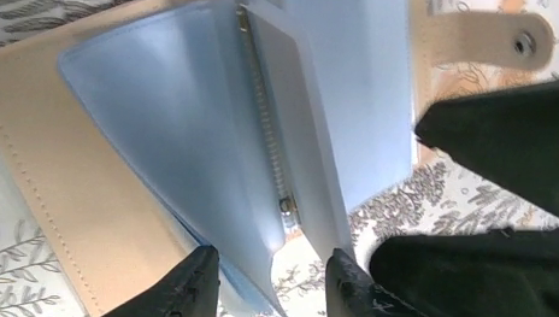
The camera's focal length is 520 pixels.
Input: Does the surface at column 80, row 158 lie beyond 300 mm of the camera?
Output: no
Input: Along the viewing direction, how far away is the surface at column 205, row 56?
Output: 163 mm
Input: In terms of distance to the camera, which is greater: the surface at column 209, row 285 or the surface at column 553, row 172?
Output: the surface at column 553, row 172
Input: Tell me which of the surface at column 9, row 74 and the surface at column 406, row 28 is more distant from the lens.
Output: the surface at column 406, row 28
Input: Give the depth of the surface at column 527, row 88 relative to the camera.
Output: 141 mm
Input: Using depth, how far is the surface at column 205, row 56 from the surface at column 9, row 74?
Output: 56 mm
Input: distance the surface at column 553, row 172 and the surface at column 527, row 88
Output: 27 mm
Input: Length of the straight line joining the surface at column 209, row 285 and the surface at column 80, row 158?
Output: 62 mm
